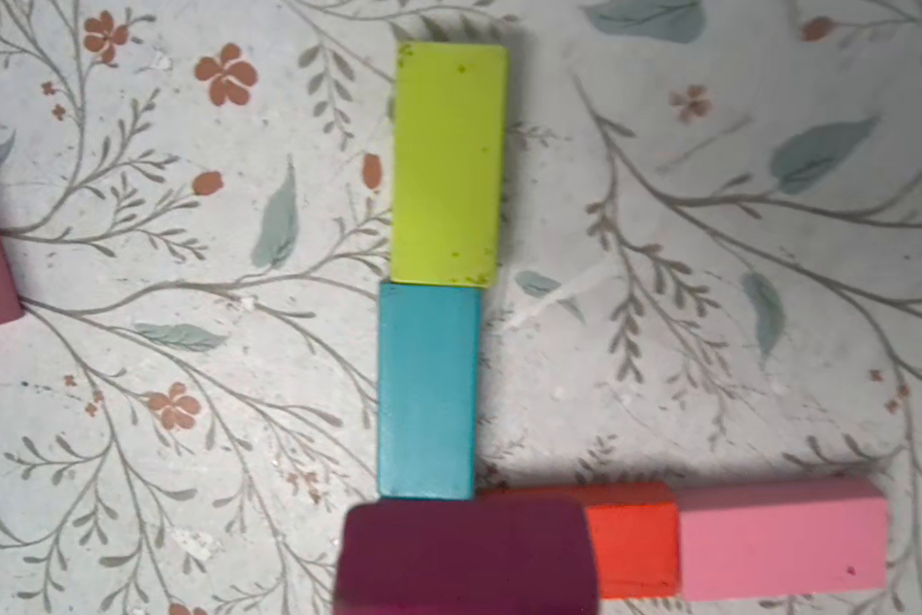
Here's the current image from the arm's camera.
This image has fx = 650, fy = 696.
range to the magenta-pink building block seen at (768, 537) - 19.5 centimetres
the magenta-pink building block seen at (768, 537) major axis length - 6.1 centimetres
